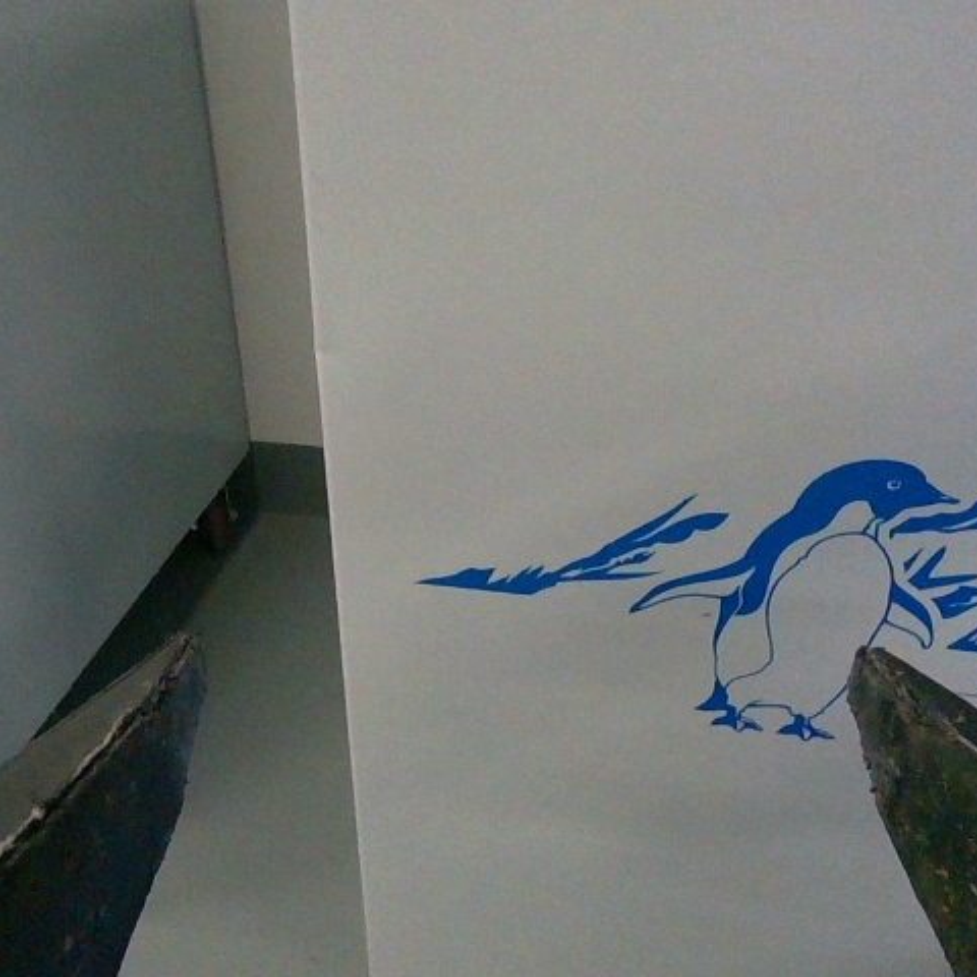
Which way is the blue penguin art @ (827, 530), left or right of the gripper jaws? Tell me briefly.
Looks like right.

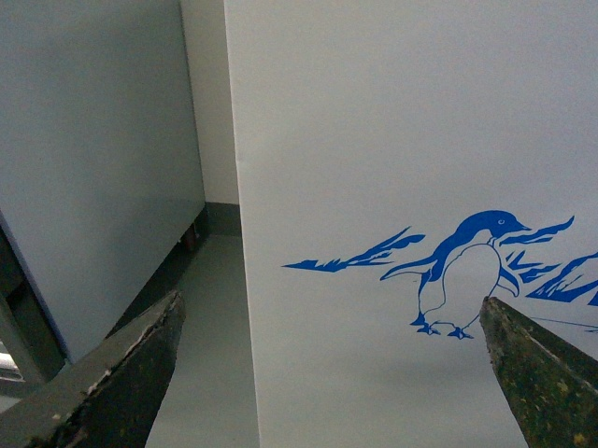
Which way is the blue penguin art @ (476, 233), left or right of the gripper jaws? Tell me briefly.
Looks like right.

